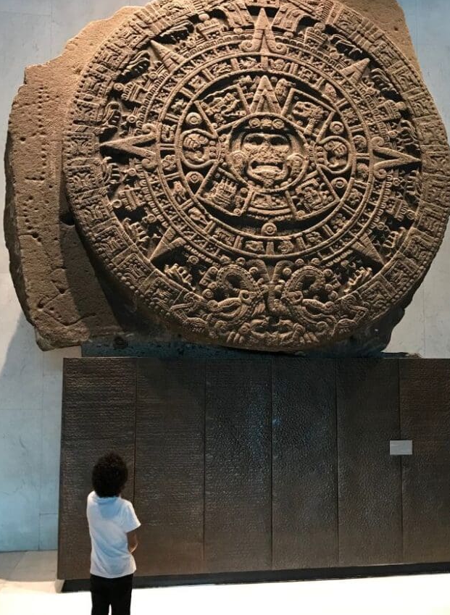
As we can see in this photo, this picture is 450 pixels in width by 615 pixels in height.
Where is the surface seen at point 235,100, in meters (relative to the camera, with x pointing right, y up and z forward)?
(0.06, 1.12, 3.70)

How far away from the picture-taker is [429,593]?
10.7 feet

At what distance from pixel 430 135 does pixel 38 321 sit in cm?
241

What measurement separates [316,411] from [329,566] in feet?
2.60

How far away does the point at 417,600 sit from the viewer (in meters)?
3.17

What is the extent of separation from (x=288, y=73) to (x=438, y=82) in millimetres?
2191

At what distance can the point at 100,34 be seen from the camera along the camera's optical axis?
3872mm

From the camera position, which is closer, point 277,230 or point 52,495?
point 277,230

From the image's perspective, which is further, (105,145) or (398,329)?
(398,329)

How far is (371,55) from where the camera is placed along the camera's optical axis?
3918mm

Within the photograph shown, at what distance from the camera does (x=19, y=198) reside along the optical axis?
360cm

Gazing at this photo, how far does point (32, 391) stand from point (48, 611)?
1.90m

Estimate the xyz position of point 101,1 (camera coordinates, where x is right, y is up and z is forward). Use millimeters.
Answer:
(-906, 2241, 5030)

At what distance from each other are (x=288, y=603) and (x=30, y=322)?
189cm

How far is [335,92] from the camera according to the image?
12.5 ft

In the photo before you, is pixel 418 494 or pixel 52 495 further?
pixel 52 495

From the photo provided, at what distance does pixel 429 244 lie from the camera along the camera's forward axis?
3753 mm

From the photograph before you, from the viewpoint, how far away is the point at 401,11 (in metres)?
4.24

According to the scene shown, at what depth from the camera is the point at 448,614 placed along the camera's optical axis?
2976 mm

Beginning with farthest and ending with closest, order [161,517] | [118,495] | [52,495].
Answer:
[52,495] → [161,517] → [118,495]

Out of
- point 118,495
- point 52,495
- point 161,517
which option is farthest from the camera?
point 52,495

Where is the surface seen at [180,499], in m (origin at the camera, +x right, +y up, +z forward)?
(-0.23, -0.96, 3.39)

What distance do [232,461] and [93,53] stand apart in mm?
2293
